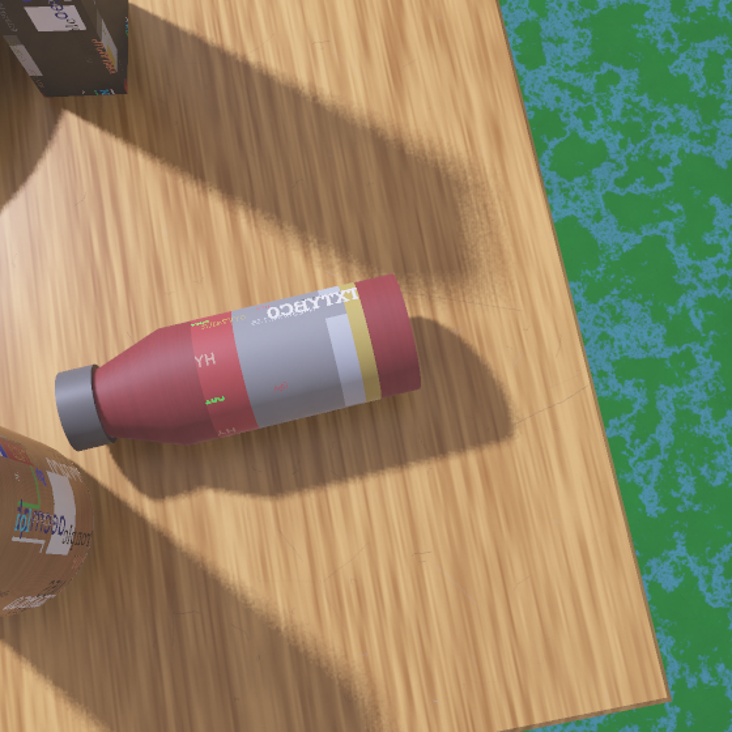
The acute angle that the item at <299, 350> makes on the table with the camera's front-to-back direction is 76°.
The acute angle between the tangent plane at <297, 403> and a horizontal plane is 61°.
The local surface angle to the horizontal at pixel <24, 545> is 90°.
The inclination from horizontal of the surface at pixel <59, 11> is 90°.
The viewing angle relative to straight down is 13°.
